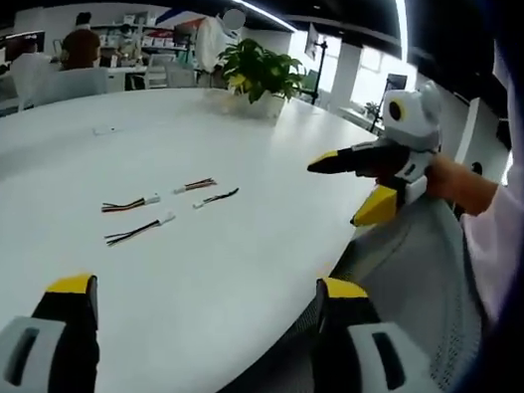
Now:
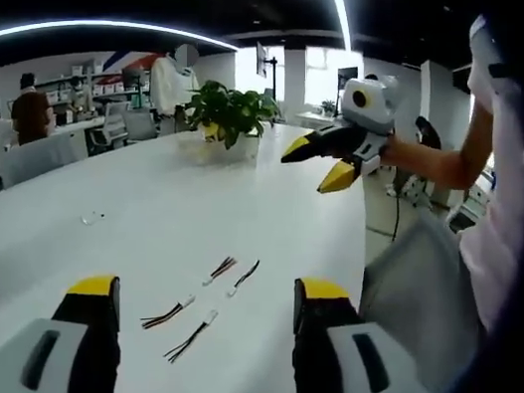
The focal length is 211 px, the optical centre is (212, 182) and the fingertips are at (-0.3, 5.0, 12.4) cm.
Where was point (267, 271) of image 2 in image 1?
[244, 199]
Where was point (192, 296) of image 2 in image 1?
[157, 195]
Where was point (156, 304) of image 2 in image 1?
[121, 192]
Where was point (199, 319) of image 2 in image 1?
[154, 217]
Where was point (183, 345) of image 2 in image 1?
[129, 233]
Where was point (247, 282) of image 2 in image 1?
[218, 202]
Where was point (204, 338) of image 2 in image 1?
[153, 234]
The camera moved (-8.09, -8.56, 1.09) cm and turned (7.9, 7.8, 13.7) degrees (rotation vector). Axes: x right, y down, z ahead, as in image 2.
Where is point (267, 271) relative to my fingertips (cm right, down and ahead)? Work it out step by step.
Match in image 1: (244, 199)
Lens distortion: too large to triangulate
Estimated depth ~ 33.9 cm
Right of the camera ~ 9.9 cm
Down from the camera ~ 15.6 cm
Offset = (right, down, depth) - fingertips = (9.9, 15.6, 33.9) - (-0.3, 5.0, 12.4) = (10.2, 10.6, 21.5) cm
Is that point where the fingertips would close? no
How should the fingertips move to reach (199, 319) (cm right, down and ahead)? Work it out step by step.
Match in image 1: (154, 217)
Lens distortion: large, but it has little effect on this depth
Corrected for the turn = (154, 217) rotated by (-7.9, -7.8, -13.7) degrees = (134, 268)
Parallax in x = 134 - 199 = -65 px
Pixels from centre = 134 - 212 = -78 px
Depth = (focal length * move right - pixels from centre * move ahead) / parallax = (211 * (-8.09) - (-78) * 1.09) / (-65) = (-1706.99 - (-85.02)) / (-65) = -1621.97 / (-65) = 25.0 cm
Right of the camera ~ -1.8 cm
Down from the camera ~ 19.3 cm
Offset = (right, down, depth) - fingertips = (-1.8, 19.3, 25.0) - (-0.3, 5.0, 12.4) = (-1.5, 14.3, 12.6) cm
Is that point where the fingertips would close? no
